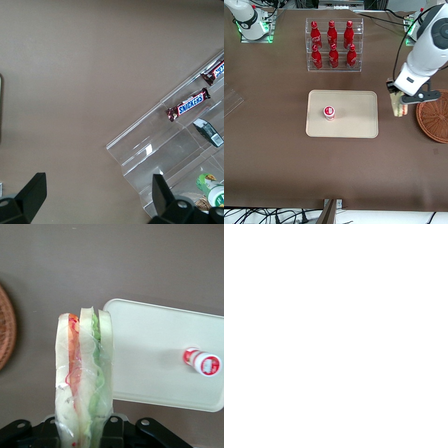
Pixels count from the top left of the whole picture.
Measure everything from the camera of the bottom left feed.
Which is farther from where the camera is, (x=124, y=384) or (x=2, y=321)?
(x=124, y=384)

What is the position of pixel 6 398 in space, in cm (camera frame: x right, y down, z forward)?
(-28.8, 17.2, 47.2)

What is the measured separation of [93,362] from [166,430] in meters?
0.058

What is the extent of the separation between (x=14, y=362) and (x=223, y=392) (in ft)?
1.908

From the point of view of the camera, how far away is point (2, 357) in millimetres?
399

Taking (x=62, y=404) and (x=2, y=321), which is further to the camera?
(x=2, y=321)

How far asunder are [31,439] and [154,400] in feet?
1.514

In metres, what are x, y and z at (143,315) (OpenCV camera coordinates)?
(0.081, -0.052, 0.472)

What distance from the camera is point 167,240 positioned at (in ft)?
1.488

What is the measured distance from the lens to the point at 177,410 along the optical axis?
0.524 metres

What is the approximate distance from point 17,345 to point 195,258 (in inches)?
19.86

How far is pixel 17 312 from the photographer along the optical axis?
0.442 m

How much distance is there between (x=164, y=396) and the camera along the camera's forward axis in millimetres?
513

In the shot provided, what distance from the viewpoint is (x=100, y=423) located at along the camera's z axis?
0.106 m

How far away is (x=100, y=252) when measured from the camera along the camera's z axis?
17.43 inches

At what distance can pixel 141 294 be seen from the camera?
466 mm

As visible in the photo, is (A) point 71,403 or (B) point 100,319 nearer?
(A) point 71,403
